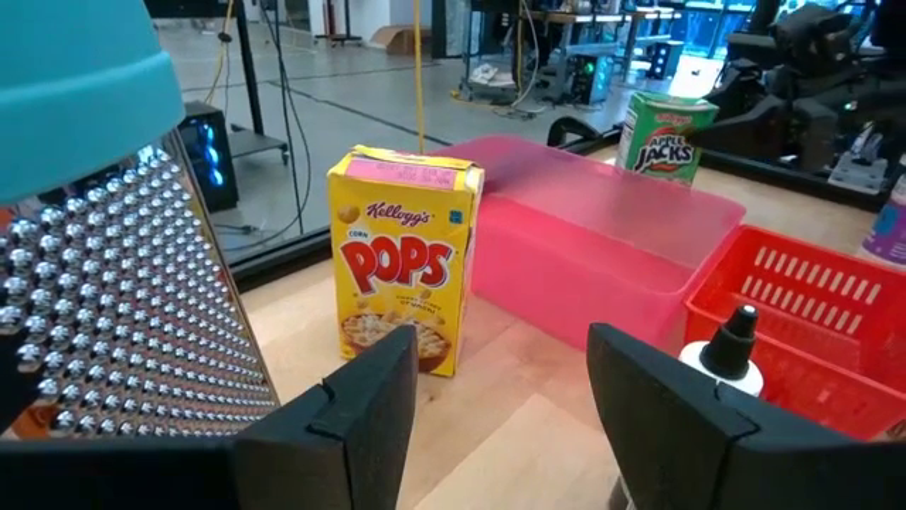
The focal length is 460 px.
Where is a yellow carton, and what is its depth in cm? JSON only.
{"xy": [404, 196], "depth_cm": 22.7}
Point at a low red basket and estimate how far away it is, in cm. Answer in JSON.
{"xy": [828, 298], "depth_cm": 33.0}
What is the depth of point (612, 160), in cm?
65.7
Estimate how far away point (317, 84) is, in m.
4.50
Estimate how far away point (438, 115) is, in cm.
402.8
